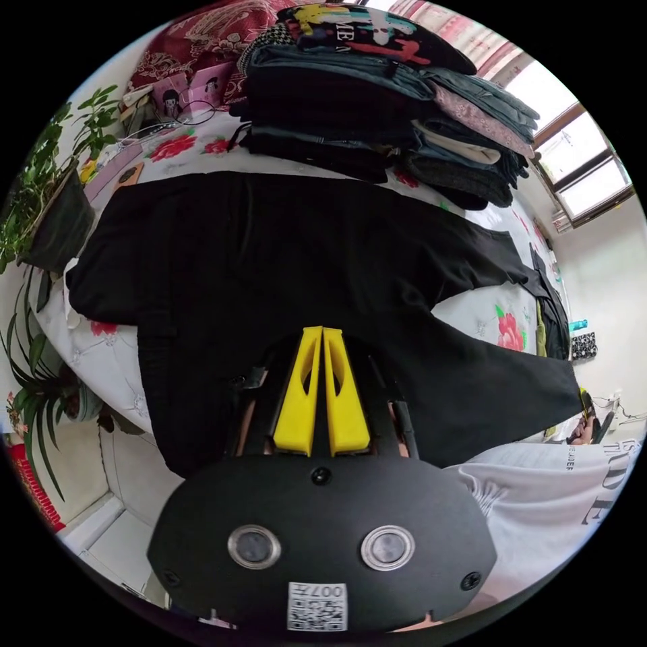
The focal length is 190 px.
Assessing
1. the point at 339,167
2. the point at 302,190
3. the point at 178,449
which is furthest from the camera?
the point at 339,167

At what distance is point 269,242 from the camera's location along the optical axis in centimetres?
23.5

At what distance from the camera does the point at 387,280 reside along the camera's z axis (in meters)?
0.277

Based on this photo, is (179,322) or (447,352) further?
(447,352)

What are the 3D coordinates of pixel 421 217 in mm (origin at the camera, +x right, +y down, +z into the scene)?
(200, -235, 329)

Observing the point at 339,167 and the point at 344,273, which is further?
the point at 339,167

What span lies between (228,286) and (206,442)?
0.191 meters

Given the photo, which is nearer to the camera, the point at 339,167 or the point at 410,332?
the point at 410,332

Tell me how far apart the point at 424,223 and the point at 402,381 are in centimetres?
32.0

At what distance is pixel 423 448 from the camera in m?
0.236

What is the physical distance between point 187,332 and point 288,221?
20.1 cm

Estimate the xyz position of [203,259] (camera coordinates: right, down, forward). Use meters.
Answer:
(-0.151, -0.086, 0.196)

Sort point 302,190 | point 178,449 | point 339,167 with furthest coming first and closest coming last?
point 339,167 → point 302,190 → point 178,449

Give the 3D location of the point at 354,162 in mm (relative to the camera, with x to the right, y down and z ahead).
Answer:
(62, -364, 315)

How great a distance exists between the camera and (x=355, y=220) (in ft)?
0.918

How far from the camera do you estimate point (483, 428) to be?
0.916 ft

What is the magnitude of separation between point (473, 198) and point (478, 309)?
0.350 metres

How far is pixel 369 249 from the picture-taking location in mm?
281

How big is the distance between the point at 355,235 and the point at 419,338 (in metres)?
0.184

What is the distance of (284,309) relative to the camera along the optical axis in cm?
22.9

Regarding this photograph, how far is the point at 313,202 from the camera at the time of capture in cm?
26.1

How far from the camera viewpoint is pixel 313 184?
264 millimetres

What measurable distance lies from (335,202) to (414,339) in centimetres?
24.9
